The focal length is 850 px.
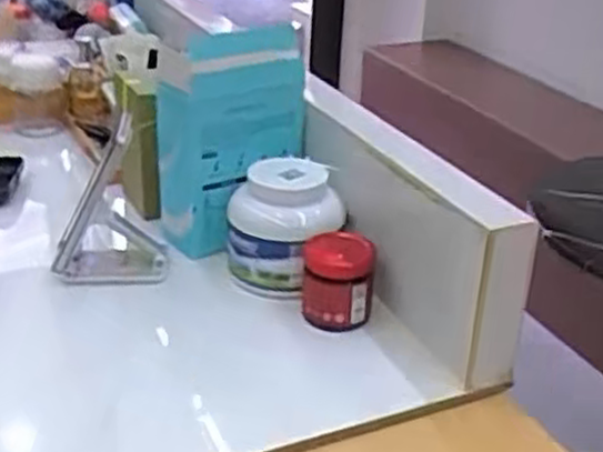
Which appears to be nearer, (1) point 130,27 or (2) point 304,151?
(2) point 304,151

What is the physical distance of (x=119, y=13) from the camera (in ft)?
4.535

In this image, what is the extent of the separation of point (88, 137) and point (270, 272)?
451 millimetres

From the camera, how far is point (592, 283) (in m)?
1.234

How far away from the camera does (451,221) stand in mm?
808

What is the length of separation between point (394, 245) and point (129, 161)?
1.125ft

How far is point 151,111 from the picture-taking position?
2.989ft

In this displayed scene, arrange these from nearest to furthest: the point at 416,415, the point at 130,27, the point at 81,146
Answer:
1. the point at 416,415
2. the point at 81,146
3. the point at 130,27

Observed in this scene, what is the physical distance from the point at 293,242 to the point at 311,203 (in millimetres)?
44

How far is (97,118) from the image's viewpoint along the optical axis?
4.090 feet

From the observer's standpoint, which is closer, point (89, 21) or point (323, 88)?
point (323, 88)

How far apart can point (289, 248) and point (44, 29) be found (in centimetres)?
73.8

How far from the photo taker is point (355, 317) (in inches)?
32.62

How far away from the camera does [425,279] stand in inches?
35.55

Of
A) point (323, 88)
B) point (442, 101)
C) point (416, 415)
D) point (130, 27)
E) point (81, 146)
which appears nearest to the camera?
point (416, 415)

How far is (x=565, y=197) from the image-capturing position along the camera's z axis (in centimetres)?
137.4

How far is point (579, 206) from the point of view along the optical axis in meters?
1.377

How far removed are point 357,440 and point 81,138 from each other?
2.177 ft

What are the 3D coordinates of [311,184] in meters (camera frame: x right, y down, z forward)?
(0.010, -0.042, 0.858)

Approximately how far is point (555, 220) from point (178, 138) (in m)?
0.746

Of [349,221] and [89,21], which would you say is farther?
[89,21]

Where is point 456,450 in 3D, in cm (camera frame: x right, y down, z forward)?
(12.1, 17.5, 65.6)

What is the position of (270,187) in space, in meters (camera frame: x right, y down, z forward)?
(-0.031, -0.039, 0.842)
